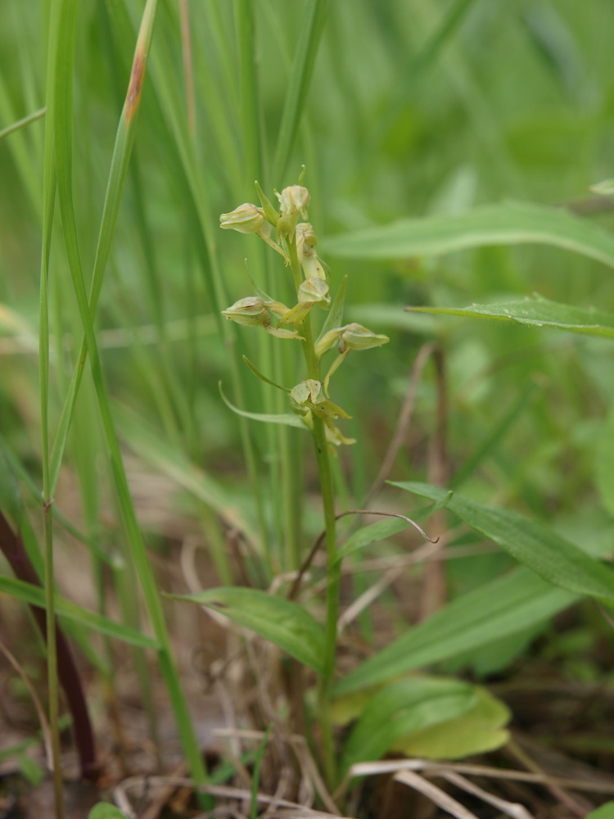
Q1. How much distance separates the camera from the broad green leaf at (462,627)? Roughly is fine.
A1. 0.21 m, roughly.

Q2. What distance separates the flower stem at (332,545) from the camera? Roughly is fine.
A2. About 0.18 m from the camera.

Q3. How far from the camera would you say the individual green flower at (349,339) is? Roughly is fine.
A3. The depth is 0.17 m.

Q4. From where the camera stands, is the spot at pixel (531,597) or the spot at pixel (593,356) closer?
A4. It looks like the spot at pixel (531,597) is nearer.

